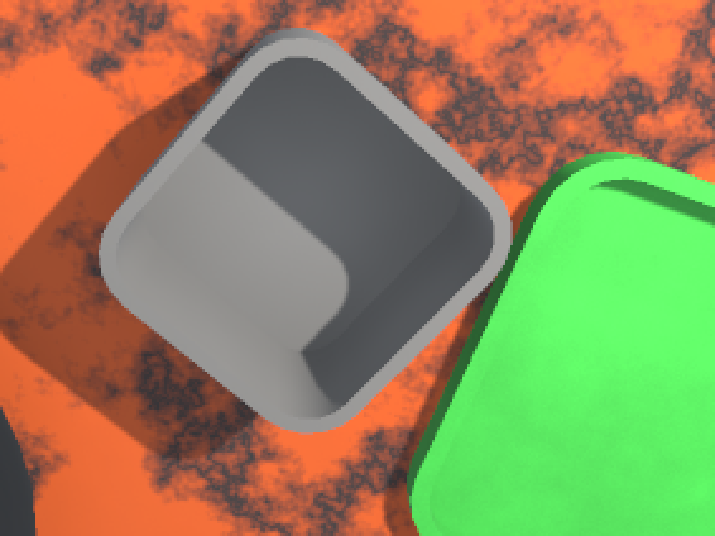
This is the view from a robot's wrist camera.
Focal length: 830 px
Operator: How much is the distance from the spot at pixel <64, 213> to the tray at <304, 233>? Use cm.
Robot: 7.9
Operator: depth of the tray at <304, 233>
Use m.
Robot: 0.270
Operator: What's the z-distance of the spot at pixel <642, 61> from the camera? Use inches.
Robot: 10.4
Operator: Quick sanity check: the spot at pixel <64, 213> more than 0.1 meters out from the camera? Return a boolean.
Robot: true
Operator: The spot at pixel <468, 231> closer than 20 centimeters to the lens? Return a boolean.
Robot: false
